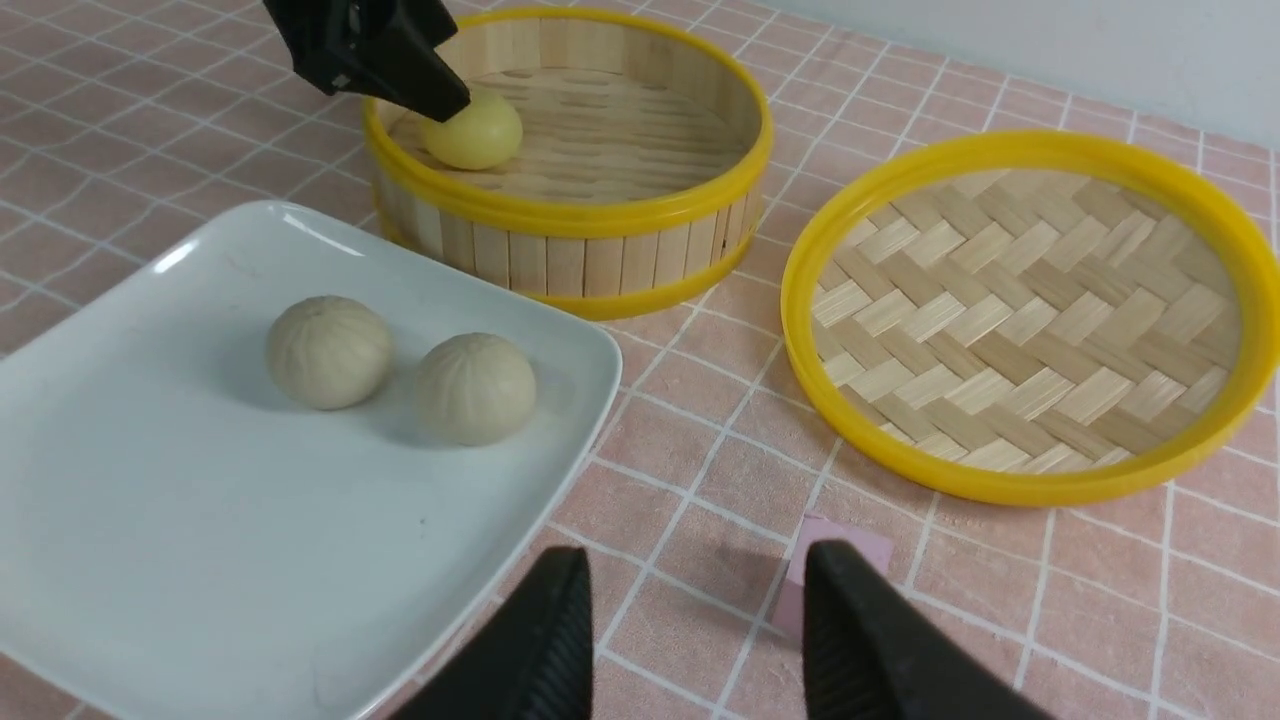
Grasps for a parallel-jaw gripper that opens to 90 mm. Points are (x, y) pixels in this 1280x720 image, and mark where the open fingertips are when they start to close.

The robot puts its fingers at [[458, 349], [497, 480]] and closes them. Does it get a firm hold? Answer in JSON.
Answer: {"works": true}

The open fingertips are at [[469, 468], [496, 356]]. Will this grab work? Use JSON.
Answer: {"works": true}

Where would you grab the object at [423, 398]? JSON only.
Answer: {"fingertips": [[403, 446], [542, 369]]}

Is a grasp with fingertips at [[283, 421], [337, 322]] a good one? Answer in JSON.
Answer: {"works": true}

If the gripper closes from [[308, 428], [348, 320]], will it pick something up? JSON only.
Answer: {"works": true}

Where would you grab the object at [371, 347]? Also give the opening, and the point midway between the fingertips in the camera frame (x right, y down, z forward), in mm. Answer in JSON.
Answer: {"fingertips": [[248, 377], [417, 358]], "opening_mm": 72, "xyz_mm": [-146, -4, 409]}

